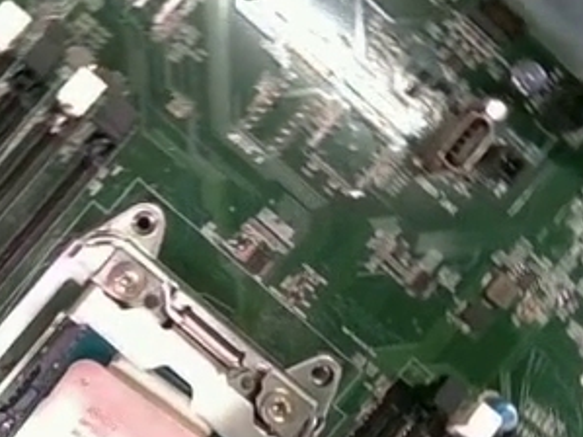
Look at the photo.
**Question:** Based on this photo, what's the distance between the spot at (18, 297) and the spot at (41, 315)? Answer in m. Number only.
**Answer:** 0.007

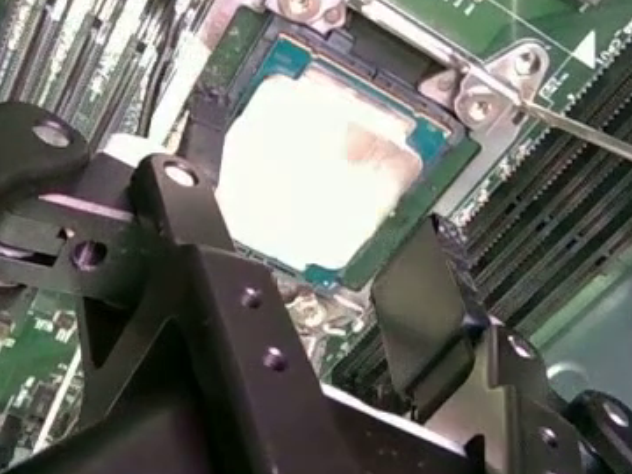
**Question:** Based on this photo, what's the distance between the spot at (97, 373) and the spot at (311, 206)? Answer in m. Number only.
**Answer:** 0.079

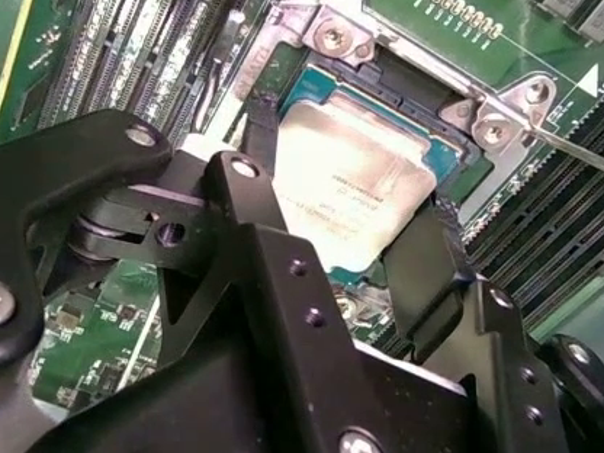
**Question:** Based on this photo, what's the distance between the spot at (529, 222) and the spot at (368, 264)? Answer in m. Number only.
**Answer:** 0.047

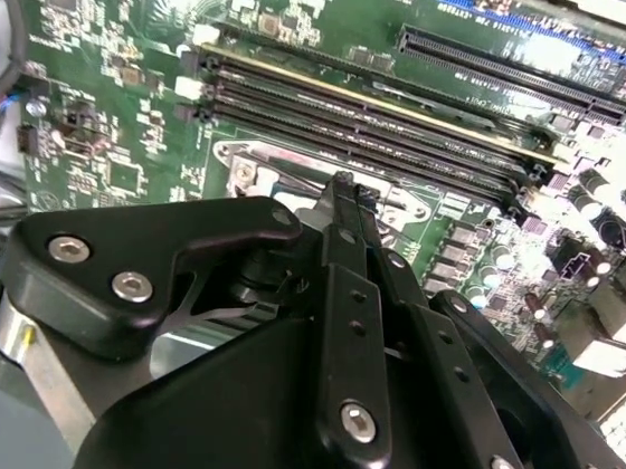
**Question:** Based on this photo, what's the distance between the spot at (407, 59) and the spot at (78, 415)? Answer in m. Number only.
**Answer:** 0.159

